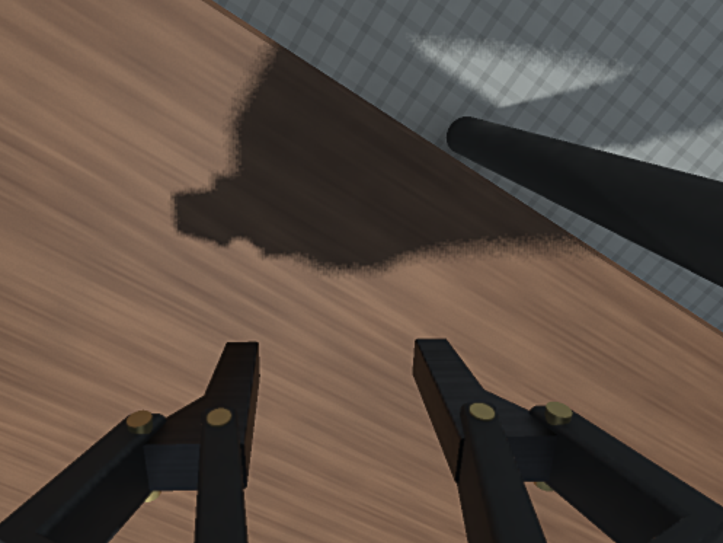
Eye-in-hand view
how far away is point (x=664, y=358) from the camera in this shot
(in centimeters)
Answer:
Roughly 23.1 centimeters.
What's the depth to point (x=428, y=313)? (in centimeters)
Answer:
It's about 20.4 centimeters away.
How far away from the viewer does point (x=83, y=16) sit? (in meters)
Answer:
0.138 meters from the camera.
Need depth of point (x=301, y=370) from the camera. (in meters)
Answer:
About 0.208 meters from the camera.
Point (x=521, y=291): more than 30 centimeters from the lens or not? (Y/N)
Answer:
N.
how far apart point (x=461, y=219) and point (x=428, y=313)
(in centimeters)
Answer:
About 4.4 centimeters apart.
